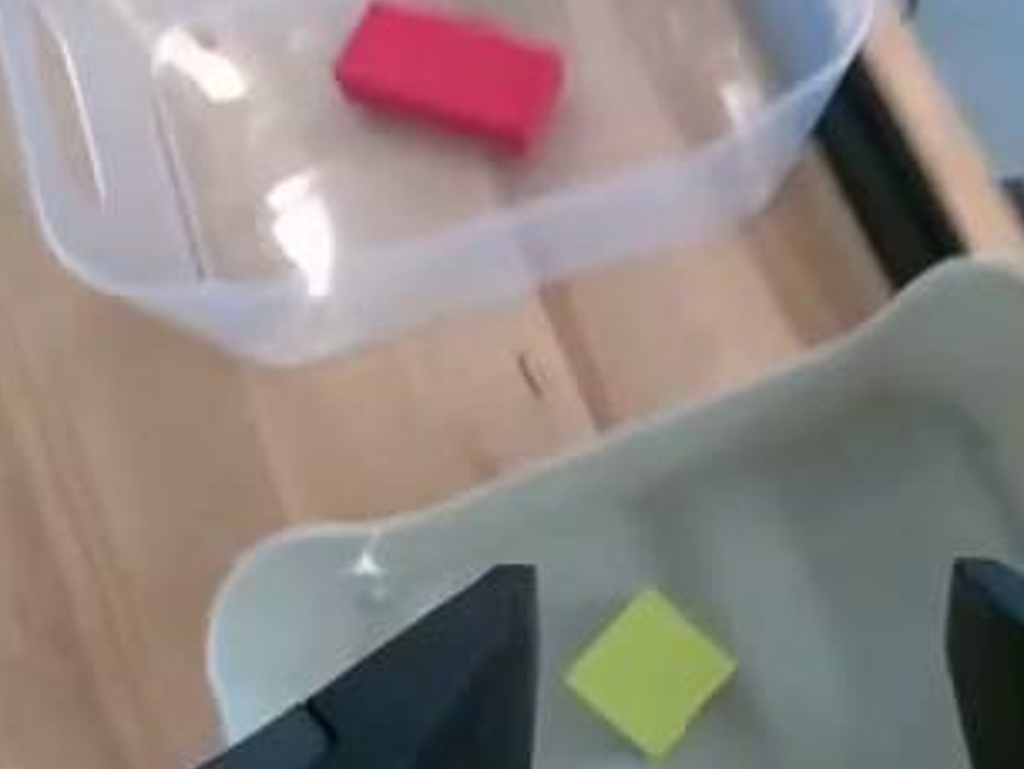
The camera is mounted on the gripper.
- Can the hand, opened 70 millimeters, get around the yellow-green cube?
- Yes.
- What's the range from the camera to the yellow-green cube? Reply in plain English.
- About 266 millimeters.
